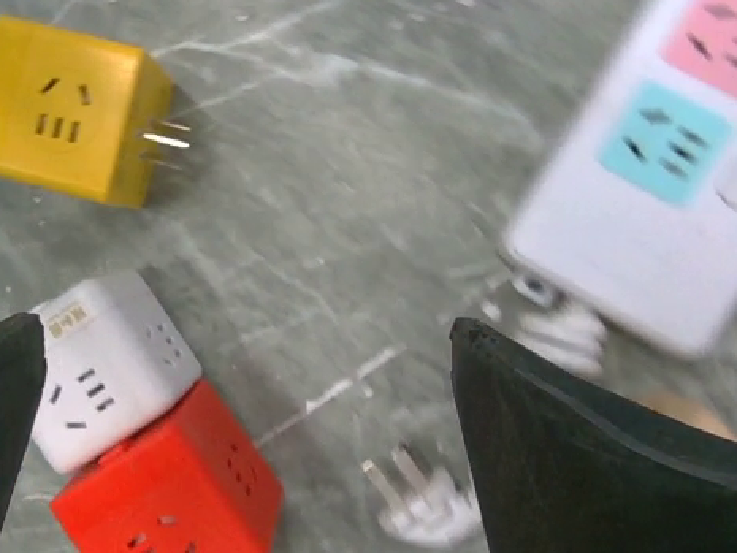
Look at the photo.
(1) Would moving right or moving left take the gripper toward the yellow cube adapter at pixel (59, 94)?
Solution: left
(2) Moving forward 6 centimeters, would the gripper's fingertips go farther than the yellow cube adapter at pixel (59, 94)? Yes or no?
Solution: no
